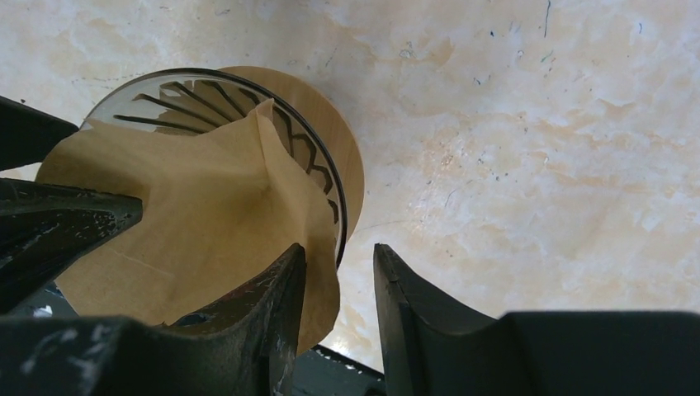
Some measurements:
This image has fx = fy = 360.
In the direction the gripper is pointing, how far off is the brown paper coffee filter seen at [234, 202]? Roughly is fine.
10 millimetres
Quick one: lateral offset from the jaws to the brown paper coffee filter seen at [234, 202]?
A. right: 42 millimetres
B. left: 42 millimetres
B
